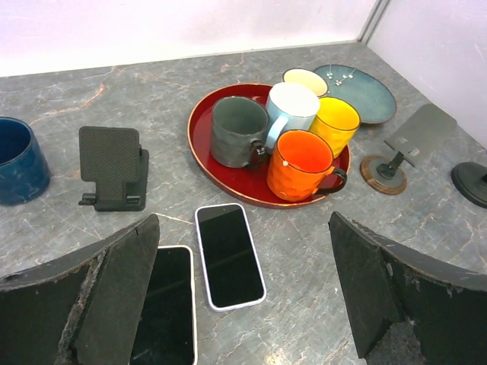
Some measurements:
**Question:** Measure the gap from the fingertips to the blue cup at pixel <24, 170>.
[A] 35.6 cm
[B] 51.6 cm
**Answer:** A

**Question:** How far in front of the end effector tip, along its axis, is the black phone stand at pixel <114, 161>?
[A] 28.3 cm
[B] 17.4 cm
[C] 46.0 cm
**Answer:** B

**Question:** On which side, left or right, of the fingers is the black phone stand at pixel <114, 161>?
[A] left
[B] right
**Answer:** A

